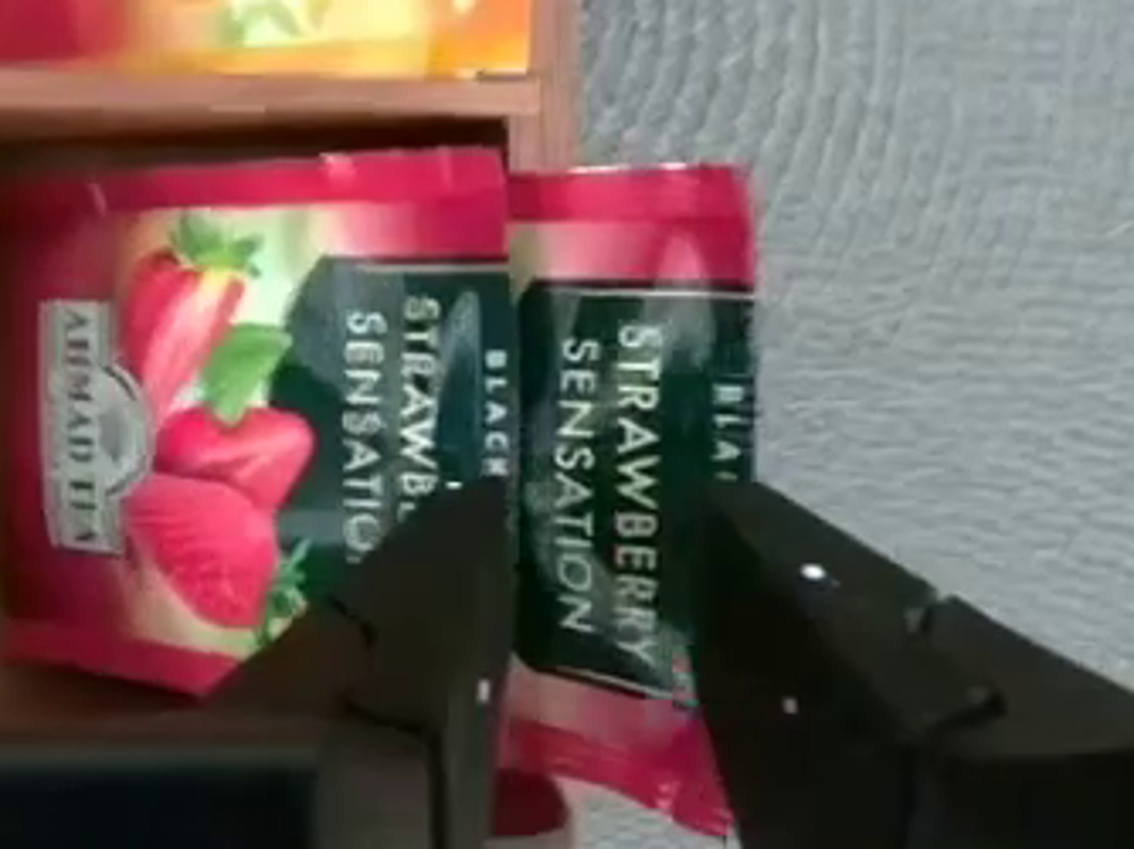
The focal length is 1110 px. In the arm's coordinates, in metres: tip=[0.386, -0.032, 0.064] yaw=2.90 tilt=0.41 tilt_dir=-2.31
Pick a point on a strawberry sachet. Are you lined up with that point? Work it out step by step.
Strawberry sachet: pixel (626, 494)
Where the gripper would land: (596, 503)
Offset right in the image ≈ 0.002 m
Offset up in the image ≈ 0.001 m
Image right, in the arm's axes = (cos(yaw), sin(yaw)) = (cos(2.90), sin(2.90)) = (-0.971, 0.239)
Image up, in the arm's axes = (-sin(yaw), cos(yaw)) = (-0.239, -0.971)
Move = offset right * image right + offset up * image up = 0.002 * (-0.971, 0.239) + 0.001 * (-0.239, -0.971) = (-0.002, 0.000) m
Goal = tip + move = (0.386, -0.032) + (-0.002, 0.000) = (0.384, -0.032) m
Length of the move = sqrt((-0.002)^2 + 0.000^2) = 0.002 m
Lined up (within 0.02 m)? 0.002 < 0.02, so yes
